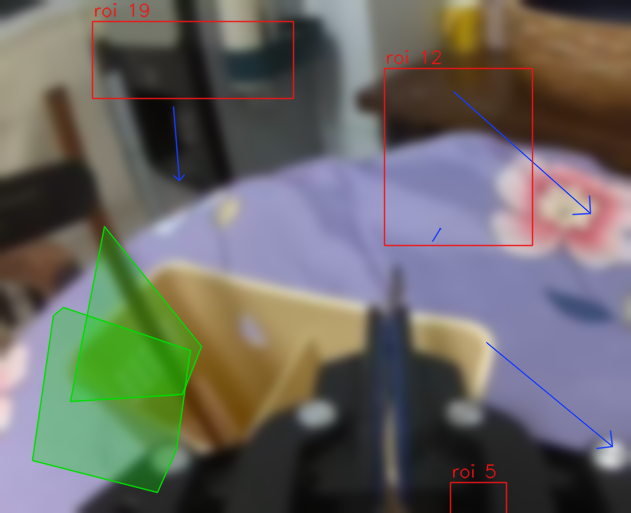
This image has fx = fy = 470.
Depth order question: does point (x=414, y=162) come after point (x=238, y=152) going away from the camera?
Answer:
no
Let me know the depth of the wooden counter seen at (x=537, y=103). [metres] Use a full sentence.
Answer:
In this image, the depth of the wooden counter seen at (x=537, y=103) is roughly 0.633 metres.
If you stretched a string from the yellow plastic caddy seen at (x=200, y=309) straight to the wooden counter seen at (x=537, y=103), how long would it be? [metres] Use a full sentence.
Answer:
In the real scene, the yellow plastic caddy seen at (x=200, y=309) and the wooden counter seen at (x=537, y=103) are separated by 0.628 metres, point to point.
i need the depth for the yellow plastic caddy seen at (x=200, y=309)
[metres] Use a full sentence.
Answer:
From the lens, the yellow plastic caddy seen at (x=200, y=309) is about 0.210 metres away.
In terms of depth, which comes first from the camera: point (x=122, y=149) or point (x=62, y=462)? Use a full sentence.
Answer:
Of point (x=122, y=149) and point (x=62, y=462), the one in front from the camera's view is point (x=62, y=462).
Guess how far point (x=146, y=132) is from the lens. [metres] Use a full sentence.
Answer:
The depth of point (x=146, y=132) is 0.980 metres.
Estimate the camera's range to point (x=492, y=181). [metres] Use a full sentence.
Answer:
From the lens, point (x=492, y=181) is about 0.453 metres away.
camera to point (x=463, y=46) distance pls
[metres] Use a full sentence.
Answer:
From where the picture was taken, point (x=463, y=46) is about 0.876 metres away.
